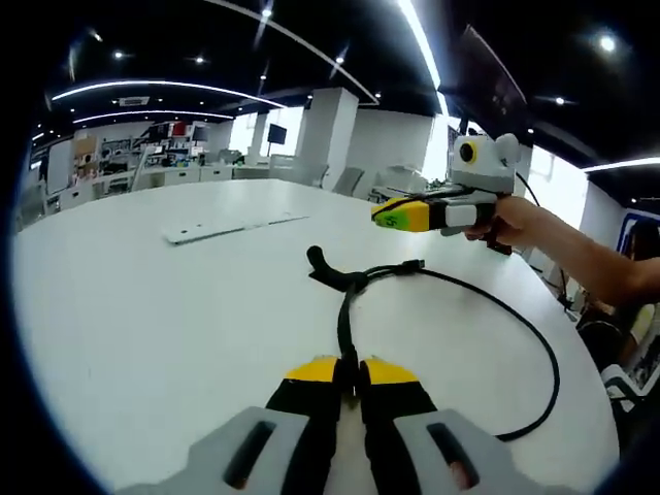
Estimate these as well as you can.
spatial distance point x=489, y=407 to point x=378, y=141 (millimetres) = 4947
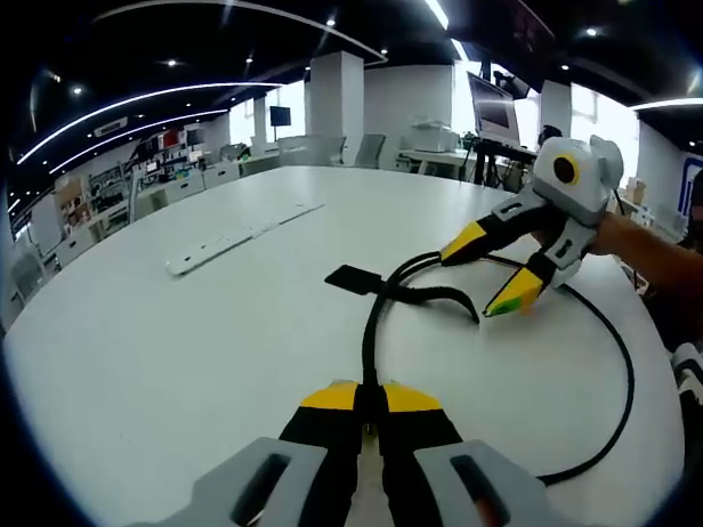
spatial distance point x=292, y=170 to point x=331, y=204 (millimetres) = 560
